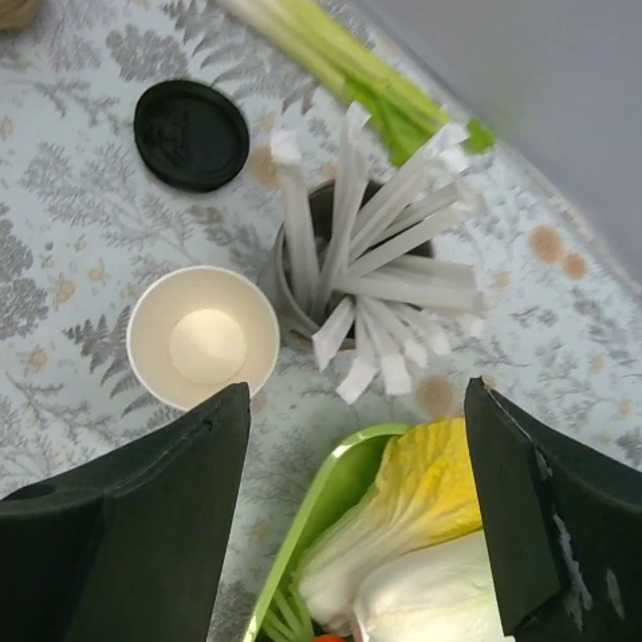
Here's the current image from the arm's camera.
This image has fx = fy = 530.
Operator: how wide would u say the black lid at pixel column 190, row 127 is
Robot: 0.089 metres
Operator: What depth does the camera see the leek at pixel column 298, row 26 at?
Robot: 0.469 metres
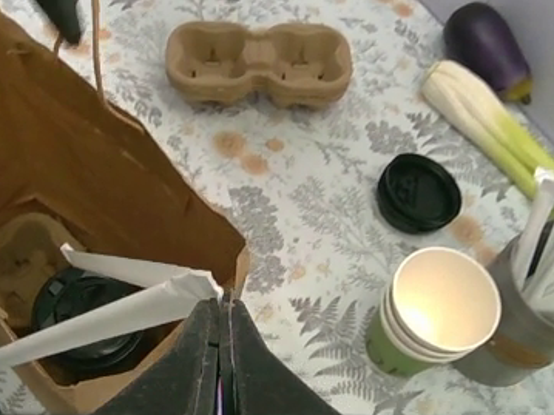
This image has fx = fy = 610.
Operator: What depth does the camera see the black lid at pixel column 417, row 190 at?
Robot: 0.675 metres
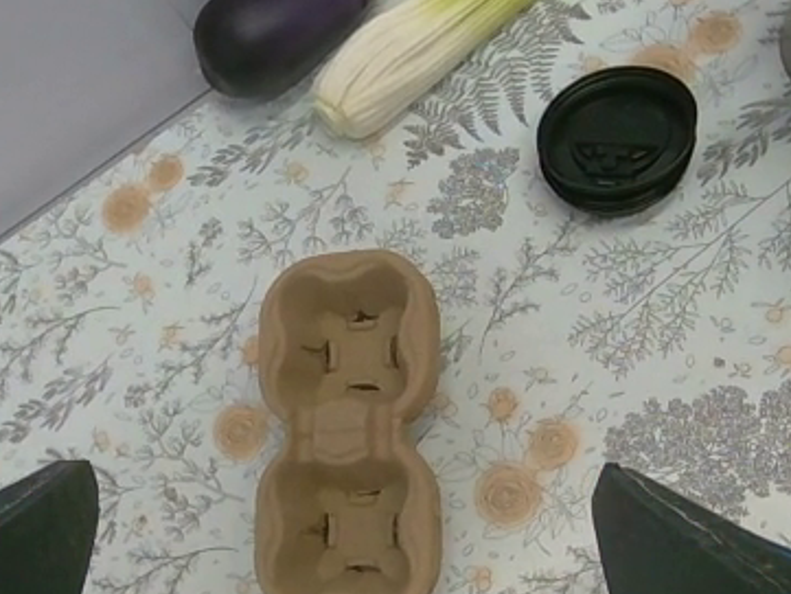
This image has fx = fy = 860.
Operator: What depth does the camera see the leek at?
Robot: 0.567 metres
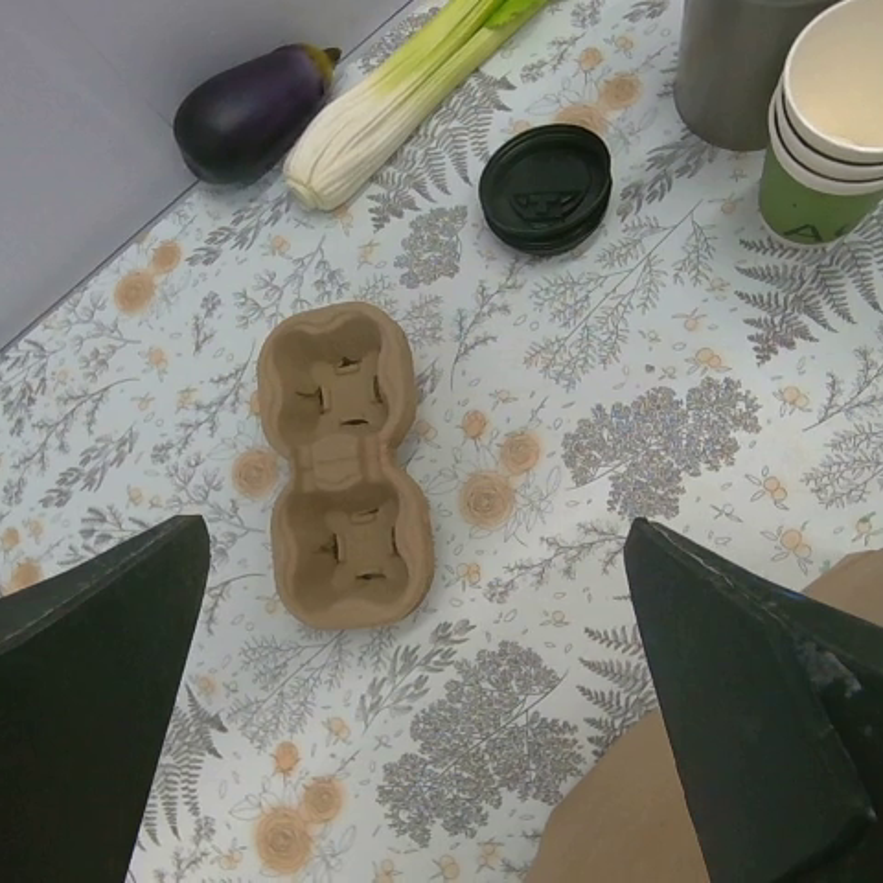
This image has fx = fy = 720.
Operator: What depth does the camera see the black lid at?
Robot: 0.513 metres
